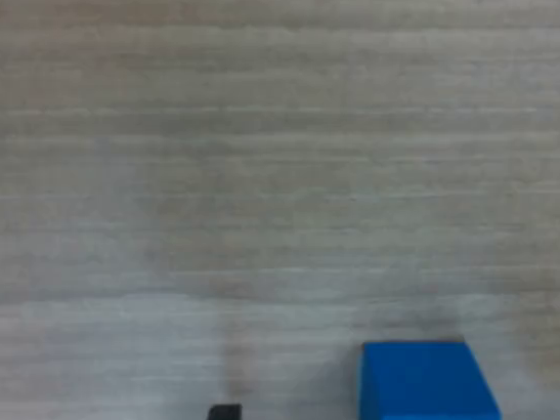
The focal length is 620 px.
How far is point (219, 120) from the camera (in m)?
0.128
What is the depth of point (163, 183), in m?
0.133
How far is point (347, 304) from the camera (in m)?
0.147
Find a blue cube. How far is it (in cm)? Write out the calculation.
Position in the image: (426, 397)
Endpoints: (359, 394), (491, 394)
Size in the image = 491 − 359 = 132 px
True size ≈ 3.1 cm
Depth = focal length × true size / size in the image = 620 × 3.1 / 132 = 14.6 cm
